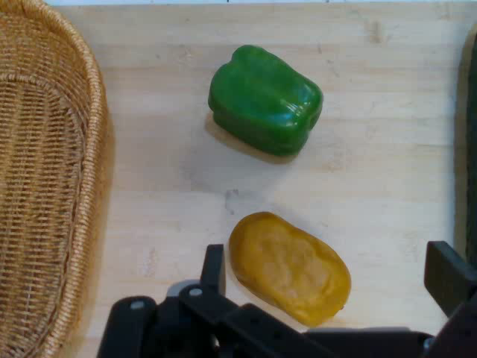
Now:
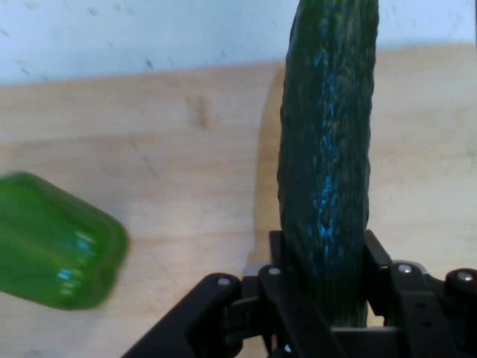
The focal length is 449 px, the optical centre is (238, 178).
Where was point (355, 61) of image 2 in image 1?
out of view
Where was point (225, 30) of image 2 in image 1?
out of view
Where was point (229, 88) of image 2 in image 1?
[398, 17]
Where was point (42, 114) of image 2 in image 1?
[250, 26]
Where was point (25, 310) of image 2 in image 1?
[230, 160]
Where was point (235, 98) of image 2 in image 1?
[402, 24]
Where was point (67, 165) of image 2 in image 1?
hidden
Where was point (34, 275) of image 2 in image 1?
[273, 108]
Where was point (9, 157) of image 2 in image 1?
[223, 54]
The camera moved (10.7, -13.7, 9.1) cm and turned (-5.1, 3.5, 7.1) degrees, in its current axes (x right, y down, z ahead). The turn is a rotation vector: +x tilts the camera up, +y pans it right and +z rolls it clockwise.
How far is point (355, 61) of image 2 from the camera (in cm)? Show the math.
In image 1: out of view, so can't triangulate
Estimated depth ≈ 15.0 cm
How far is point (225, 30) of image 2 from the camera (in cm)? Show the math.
In image 1: out of view, so can't triangulate
Estimated depth ≈ 34.3 cm
